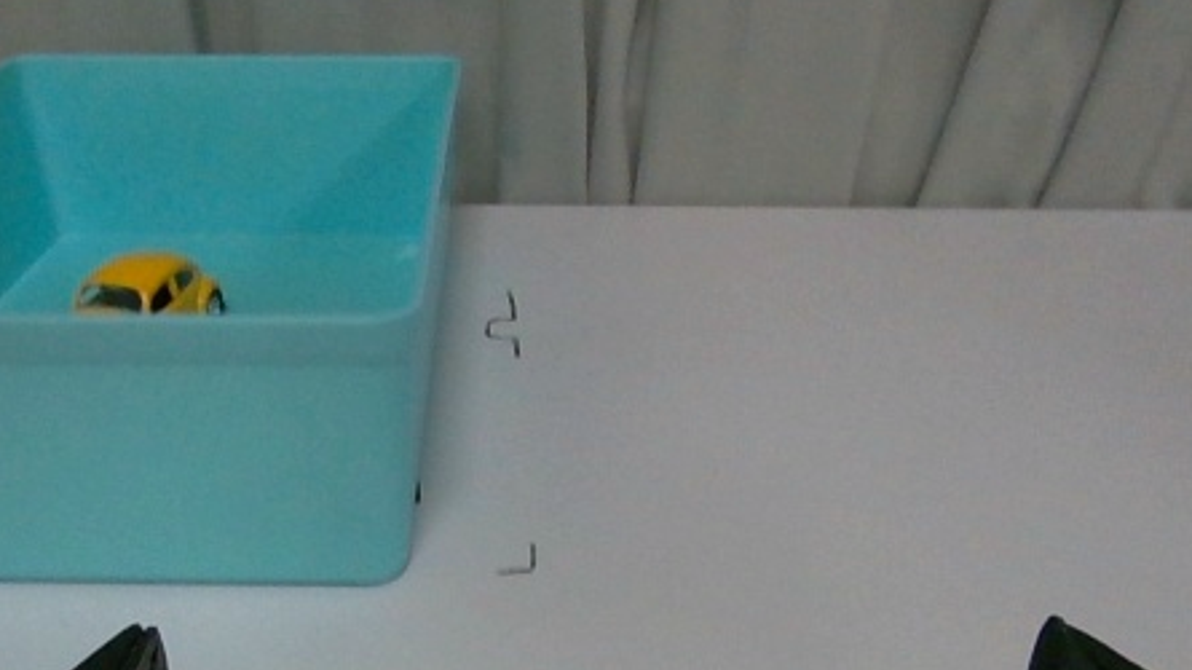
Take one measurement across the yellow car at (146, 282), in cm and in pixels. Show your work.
Physical span ≈ 6.2 cm
Edges: (84, 282), (215, 282)
Span in pixels = 215 - 84 = 131 px
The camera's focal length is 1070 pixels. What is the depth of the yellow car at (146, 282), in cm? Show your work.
Distance from the camera = focal length * physical span / span in pixels = 1070 * 6.2 / 131 = 50.6 cm
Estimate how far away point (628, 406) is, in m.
0.470
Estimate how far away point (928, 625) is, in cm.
35.0
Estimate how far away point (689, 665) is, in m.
0.332
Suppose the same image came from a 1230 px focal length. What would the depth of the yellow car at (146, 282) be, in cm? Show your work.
Distance from the camera = focal length * physical span / span in pixels = 1230 * 6.2 / 131 = 58.2 cm
